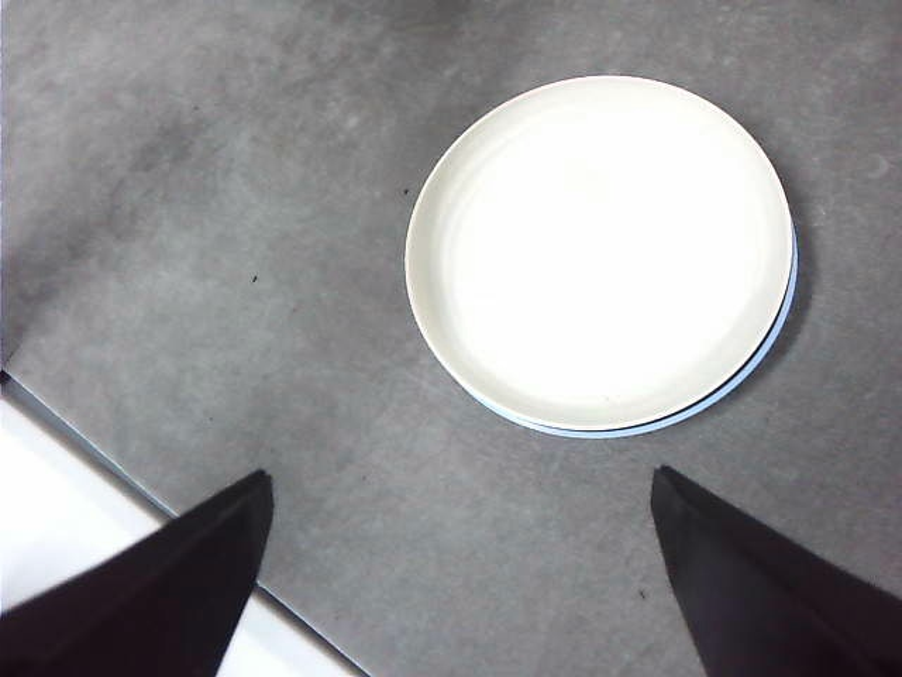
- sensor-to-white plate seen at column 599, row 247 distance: 37.0 centimetres
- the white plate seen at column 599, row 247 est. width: 21.1 centimetres
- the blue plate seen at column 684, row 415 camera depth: 31.4 centimetres
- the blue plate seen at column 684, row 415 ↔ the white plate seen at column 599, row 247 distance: 11.1 centimetres
